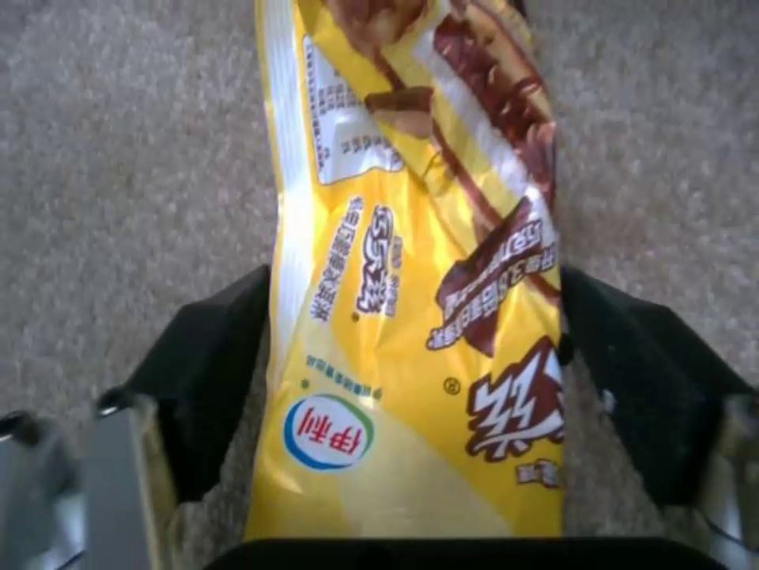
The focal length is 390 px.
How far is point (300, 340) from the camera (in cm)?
10.1
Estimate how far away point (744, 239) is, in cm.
12.0
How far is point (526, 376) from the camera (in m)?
0.090
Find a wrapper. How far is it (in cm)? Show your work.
Location: (411, 300)
Opposite edges: (273, 269), (558, 269)
Size in pixels = 558 − 273 = 285 px
Real size ≈ 8.0 cm
Depth = focal length × real size ÷ size in pixels = 390 × 8.0 ÷ 285 = 10.9 cm
